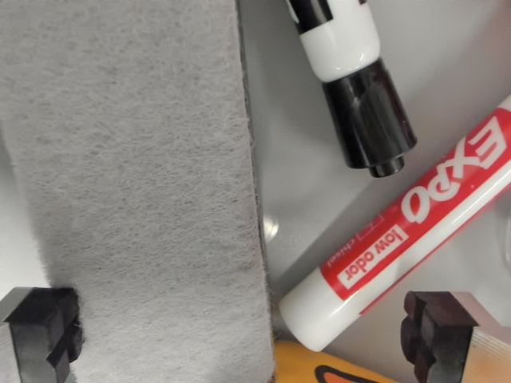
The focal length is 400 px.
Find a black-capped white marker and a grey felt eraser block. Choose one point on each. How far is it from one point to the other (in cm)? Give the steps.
Black-capped white marker: pixel (355, 73), depth: about 9.7 cm
Grey felt eraser block: pixel (136, 183), depth: about 9.0 cm
Difference across the image: about 5.7 cm
Depth difference = 9.7 - 9.0 = 0.7 cm
Total distance = sqrt(difference across the image^2 + depth difference^2) = sqrt(5.7^2 + 0.7^2) = 5.7 cm
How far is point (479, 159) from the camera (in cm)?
10.6
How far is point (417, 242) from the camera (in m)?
0.112
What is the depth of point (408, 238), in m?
0.113
